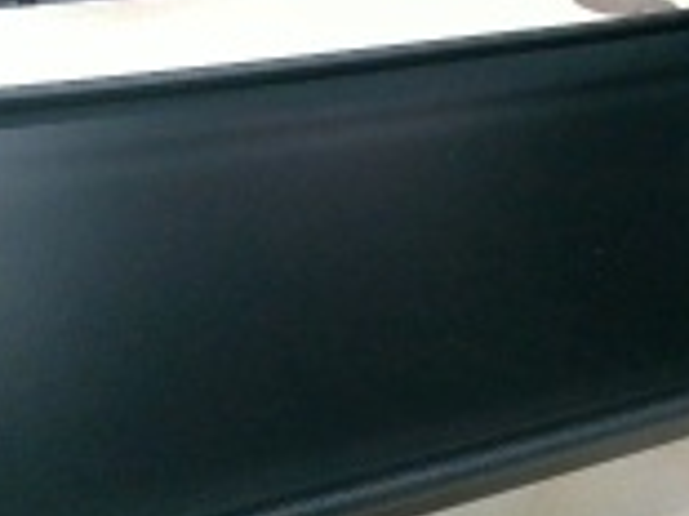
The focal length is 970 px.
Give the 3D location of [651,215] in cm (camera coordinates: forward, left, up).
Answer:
(21.4, -6.5, 0.9)

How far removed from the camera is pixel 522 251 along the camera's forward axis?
0.198 meters

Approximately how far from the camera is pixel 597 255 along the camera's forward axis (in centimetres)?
19.8

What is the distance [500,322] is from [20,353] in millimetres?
84

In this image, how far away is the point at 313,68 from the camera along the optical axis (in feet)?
0.863

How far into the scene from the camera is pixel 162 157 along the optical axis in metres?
0.219

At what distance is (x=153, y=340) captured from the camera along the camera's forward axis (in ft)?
0.530

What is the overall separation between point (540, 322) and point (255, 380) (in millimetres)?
54

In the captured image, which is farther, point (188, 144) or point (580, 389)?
point (188, 144)

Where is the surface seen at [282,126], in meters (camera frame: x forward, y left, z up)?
(0.238, 0.016, 0.033)

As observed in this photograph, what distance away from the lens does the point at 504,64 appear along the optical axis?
286 mm

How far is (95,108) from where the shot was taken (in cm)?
23.7

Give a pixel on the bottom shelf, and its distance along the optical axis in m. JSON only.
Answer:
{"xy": [380, 246], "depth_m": 0.194}

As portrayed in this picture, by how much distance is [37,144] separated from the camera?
0.220 meters

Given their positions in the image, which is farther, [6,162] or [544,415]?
[6,162]

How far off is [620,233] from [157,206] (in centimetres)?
9.7

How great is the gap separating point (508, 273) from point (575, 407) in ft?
0.124
